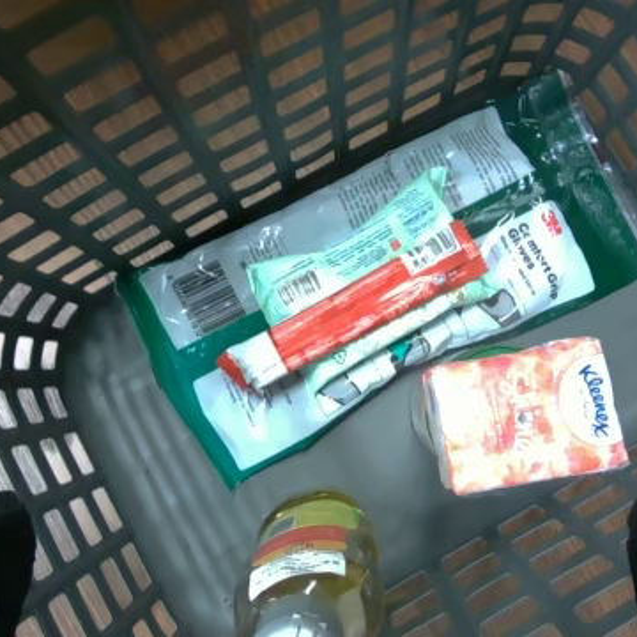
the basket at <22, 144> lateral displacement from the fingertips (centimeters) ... 11.0 left
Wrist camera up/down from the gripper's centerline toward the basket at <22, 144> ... up
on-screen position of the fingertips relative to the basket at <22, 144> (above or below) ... below
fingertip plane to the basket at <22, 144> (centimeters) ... 14.0
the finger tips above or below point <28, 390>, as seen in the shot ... below
